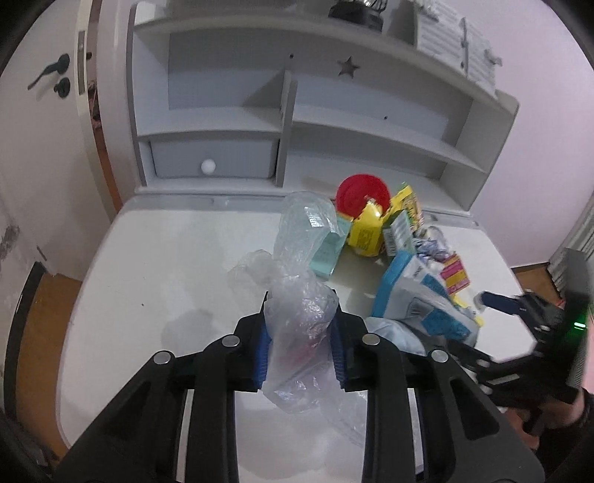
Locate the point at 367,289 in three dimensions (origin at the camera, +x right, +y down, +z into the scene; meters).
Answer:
(0.086, 0.060, 0.268)

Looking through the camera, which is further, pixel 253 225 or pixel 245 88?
pixel 245 88

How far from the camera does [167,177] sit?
14.14 inches

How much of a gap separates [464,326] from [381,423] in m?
0.211

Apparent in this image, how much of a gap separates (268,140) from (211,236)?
17.2 cm

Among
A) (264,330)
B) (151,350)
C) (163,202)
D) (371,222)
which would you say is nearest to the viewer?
(264,330)

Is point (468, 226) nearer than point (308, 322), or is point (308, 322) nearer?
point (308, 322)

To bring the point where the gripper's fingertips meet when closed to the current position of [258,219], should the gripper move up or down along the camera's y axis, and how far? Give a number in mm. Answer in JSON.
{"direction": "up", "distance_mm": 65}

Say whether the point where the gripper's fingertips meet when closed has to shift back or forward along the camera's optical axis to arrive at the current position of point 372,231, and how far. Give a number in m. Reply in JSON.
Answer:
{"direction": "forward", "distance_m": 0.113}

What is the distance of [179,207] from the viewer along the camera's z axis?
31.6 centimetres

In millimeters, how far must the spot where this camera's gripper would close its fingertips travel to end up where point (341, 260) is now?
174

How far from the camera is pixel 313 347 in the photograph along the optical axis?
10.7 centimetres

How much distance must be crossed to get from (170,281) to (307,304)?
0.191 metres

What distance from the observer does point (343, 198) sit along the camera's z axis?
331 mm

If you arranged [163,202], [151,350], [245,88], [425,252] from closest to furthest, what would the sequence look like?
[151,350]
[425,252]
[163,202]
[245,88]

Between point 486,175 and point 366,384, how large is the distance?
0.582m

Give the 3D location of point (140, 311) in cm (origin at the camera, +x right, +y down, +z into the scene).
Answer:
(-16.9, 7.7, 19.5)

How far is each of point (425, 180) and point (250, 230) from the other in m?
0.510

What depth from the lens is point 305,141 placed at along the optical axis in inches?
18.60

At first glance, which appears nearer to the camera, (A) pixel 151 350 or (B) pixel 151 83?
(A) pixel 151 350

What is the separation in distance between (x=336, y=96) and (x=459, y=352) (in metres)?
0.478

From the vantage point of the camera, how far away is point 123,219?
28.0 centimetres

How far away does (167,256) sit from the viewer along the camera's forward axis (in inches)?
9.92

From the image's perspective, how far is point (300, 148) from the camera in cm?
48.3

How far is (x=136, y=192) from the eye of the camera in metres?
0.326

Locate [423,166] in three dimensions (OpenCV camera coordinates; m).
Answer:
(0.348, -0.204, 0.540)

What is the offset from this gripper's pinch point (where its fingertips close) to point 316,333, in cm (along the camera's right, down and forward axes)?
(1.0, 1.1, -2.3)
